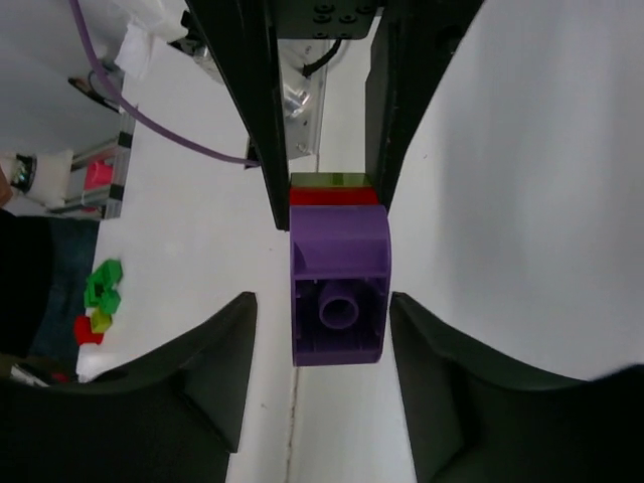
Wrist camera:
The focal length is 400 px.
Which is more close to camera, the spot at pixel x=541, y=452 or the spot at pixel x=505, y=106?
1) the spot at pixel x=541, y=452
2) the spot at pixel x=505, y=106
1

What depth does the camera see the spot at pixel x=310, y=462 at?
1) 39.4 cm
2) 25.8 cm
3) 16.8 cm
1

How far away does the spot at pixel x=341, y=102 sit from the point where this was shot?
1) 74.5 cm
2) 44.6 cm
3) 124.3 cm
2

